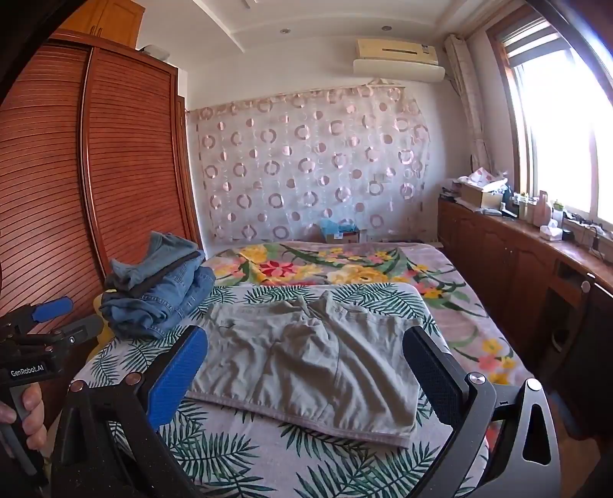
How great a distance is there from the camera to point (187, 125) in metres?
1.959

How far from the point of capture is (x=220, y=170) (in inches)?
82.81

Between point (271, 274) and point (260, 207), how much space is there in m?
1.127

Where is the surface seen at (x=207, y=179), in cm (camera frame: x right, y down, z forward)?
(-96.7, -82.5, 214.5)

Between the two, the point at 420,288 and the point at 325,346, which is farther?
the point at 420,288

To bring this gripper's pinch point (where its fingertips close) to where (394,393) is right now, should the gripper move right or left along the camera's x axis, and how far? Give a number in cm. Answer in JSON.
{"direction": "right", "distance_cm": 10.5}

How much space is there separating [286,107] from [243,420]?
2272 mm

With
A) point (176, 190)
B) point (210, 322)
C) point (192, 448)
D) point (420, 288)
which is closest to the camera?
point (192, 448)

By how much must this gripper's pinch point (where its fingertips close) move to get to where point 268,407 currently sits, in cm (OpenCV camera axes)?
(-4.3, 13.6, 11.0)

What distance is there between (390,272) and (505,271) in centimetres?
78.2

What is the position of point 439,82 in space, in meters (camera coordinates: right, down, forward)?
(1.337, -1.766, 1.528)

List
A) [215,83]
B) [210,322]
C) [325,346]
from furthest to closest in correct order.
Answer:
[215,83] → [210,322] → [325,346]

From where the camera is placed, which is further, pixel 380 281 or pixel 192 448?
pixel 380 281

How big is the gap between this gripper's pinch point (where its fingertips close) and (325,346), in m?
0.210

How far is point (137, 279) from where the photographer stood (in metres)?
0.374

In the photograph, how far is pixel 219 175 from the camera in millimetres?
2119

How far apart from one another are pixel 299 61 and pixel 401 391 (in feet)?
8.232

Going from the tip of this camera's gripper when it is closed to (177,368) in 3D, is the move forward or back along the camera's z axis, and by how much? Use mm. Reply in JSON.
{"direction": "back", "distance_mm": 55}

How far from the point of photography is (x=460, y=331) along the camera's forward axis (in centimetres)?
65.3

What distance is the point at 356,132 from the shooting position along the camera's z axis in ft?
6.082

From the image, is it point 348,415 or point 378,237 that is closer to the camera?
point 348,415

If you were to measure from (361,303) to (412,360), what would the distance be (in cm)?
36.8

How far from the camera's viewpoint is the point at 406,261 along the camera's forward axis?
1235 mm

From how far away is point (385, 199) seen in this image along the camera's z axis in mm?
2013

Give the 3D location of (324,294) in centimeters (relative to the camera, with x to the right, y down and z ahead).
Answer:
(4.0, 6.2, 44.8)

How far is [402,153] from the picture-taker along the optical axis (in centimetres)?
184.0

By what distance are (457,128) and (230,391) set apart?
8.464 ft
